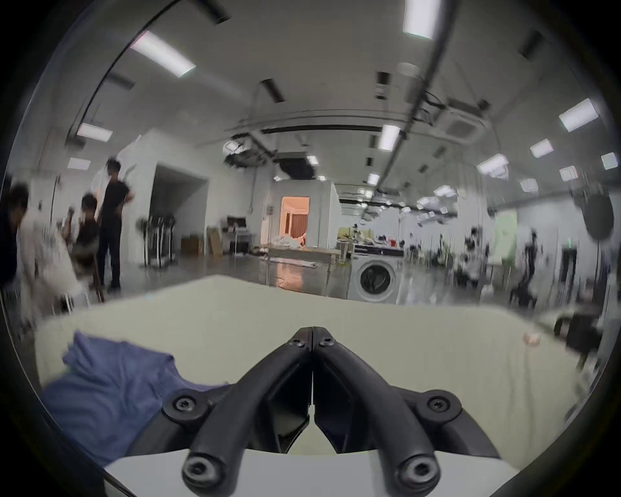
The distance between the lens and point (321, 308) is 2.7 ft.
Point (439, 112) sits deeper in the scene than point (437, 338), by 5.6 ft.
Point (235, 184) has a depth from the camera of 20.0 ft.
